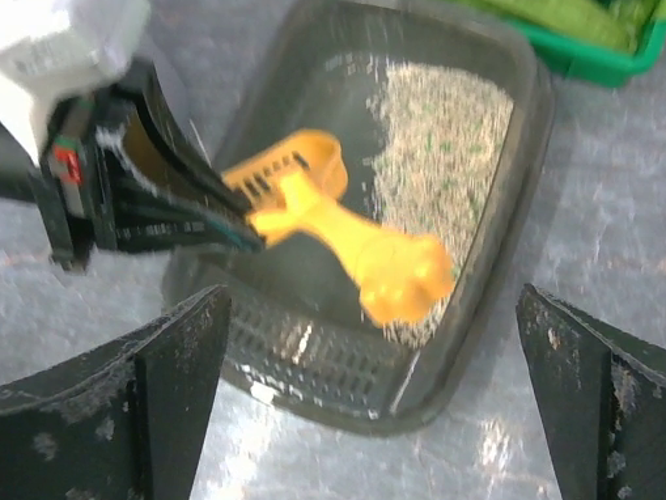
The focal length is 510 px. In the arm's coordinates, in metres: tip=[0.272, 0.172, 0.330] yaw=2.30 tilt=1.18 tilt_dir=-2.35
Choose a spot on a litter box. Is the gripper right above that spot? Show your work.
Litter box: pixel (305, 352)
Going straight down, the gripper lands at: (393, 320)
Offset right in the picture: about -0.091 m
Offset up in the picture: about 0.003 m
Picture right, in the arm's axes = (cos(yaw), sin(yaw)) = (cos(2.30), sin(2.30)) = (-0.666, 0.746)
Picture up, in the arm's axes = (-sin(yaw), cos(yaw)) = (-0.746, -0.666)
Move = offset right * picture right + offset up * picture up = -0.091 * (-0.666, 0.746) + 0.003 * (-0.746, -0.666) = (0.058, -0.070) m
Target = tip + move = (0.272, 0.172) + (0.058, -0.070) = (0.330, 0.102) m
Length of the move = sqrt(0.058^2 + (-0.070)^2) = 0.091 m
Lined up (within 0.02 m)? 0.091 >= 0.02, so no
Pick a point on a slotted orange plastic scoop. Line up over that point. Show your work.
Slotted orange plastic scoop: pixel (293, 182)
Going straight down, the gripper lands at: (393, 320)
Offset right in the picture: about -0.055 m
Offset up in the picture: about 0.078 m
Picture right, in the arm's axes = (cos(yaw), sin(yaw)) = (cos(2.30), sin(2.30)) = (-0.666, 0.746)
Picture up, in the arm's axes = (-sin(yaw), cos(yaw)) = (-0.746, -0.666)
Move = offset right * picture right + offset up * picture up = -0.055 * (-0.666, 0.746) + 0.078 * (-0.746, -0.666) = (-0.022, -0.093) m
Target = tip + move = (0.272, 0.172) + (-0.022, -0.093) = (0.250, 0.079) m
Length of the move = sqrt((-0.022)^2 + (-0.093)^2) = 0.096 m
Lined up to begin with (within 0.02 m)? 0.096 >= 0.02, so no
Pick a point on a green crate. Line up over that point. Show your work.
Green crate: pixel (572, 58)
Going straight down, the gripper lands at: (393, 320)
Offset right in the picture: about 0.138 m
Offset up in the picture: about 0.249 m
Picture right, in the arm's axes = (cos(yaw), sin(yaw)) = (cos(2.30), sin(2.30)) = (-0.666, 0.746)
Picture up, in the arm's axes = (-sin(yaw), cos(yaw)) = (-0.746, -0.666)
Move = offset right * picture right + offset up * picture up = 0.138 * (-0.666, 0.746) + 0.249 * (-0.746, -0.666) = (-0.278, -0.063) m
Target = tip + move = (0.272, 0.172) + (-0.278, -0.063) = (-0.006, 0.109) m
Length of the move = sqrt((-0.278)^2 + (-0.063)^2) = 0.285 m
Lined up to begin with (within 0.02 m)? 0.285 >= 0.02, so no
